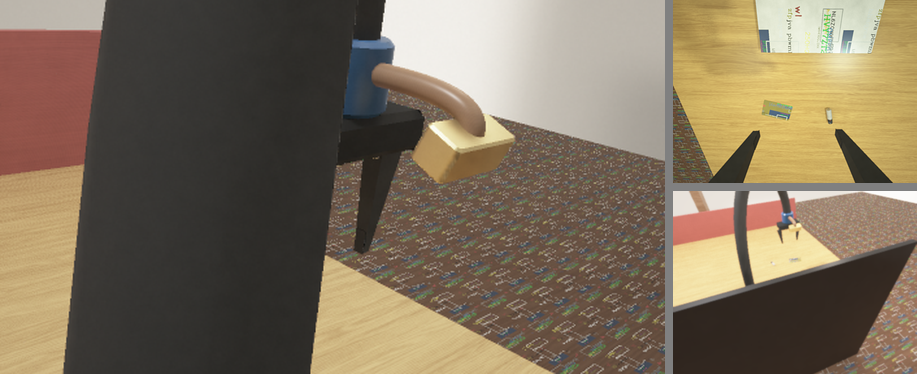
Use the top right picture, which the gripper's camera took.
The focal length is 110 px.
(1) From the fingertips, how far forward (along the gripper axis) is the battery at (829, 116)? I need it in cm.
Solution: 18.6 cm
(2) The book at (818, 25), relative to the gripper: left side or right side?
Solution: Right
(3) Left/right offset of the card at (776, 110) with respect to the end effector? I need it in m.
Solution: Left by 0.058 m
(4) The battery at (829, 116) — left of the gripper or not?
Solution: No
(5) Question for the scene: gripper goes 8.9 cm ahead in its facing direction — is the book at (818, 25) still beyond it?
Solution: Yes
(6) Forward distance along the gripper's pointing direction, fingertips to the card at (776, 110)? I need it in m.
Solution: 0.200 m
